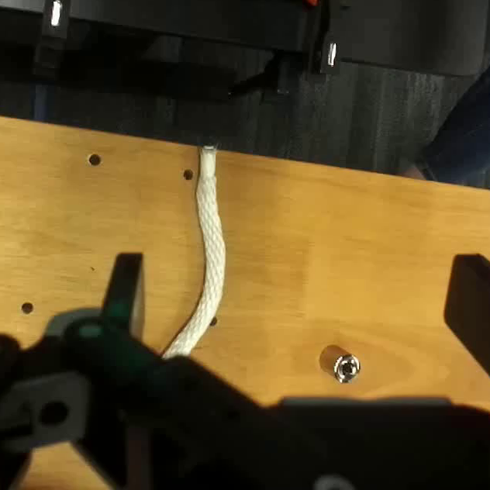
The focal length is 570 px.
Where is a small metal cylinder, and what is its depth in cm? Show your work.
Position in the image: (336, 360)
Edge pixels: (323, 351), (356, 376)
Span in pixels = sqrt((356 - 323)**2 + (376 - 351)**2) = 41 px
Actual span ~ 3.6 cm
Depth = focal length * actual span / span in pixels = 570 * 3.6 / 41 = 50.0 cm
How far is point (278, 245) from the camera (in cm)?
51.1
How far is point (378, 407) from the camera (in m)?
0.10
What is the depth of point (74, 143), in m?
0.46
